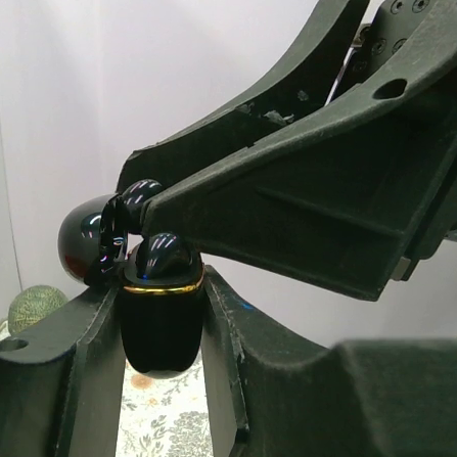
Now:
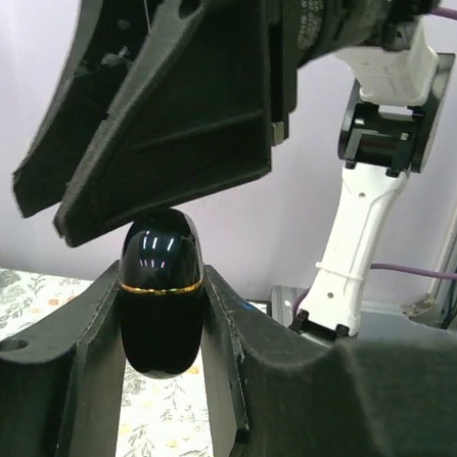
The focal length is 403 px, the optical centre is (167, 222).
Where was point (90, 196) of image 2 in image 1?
moved
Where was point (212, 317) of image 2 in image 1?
on the gripper
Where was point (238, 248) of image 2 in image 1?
[325, 320]
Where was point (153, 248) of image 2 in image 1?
moved
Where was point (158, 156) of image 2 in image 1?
moved
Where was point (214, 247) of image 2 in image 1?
[297, 316]
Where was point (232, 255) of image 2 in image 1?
[317, 326]
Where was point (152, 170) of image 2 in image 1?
moved
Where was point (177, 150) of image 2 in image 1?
moved
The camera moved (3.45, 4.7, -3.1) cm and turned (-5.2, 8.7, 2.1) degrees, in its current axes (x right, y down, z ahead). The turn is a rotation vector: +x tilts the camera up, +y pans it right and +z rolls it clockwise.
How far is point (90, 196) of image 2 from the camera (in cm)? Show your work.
In image 1: it moved, so can't triangulate
Depth by eye: about 12.3 cm
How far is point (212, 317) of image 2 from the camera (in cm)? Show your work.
In image 1: it moves with the camera, so can't triangulate
Depth by eye: about 9.8 cm
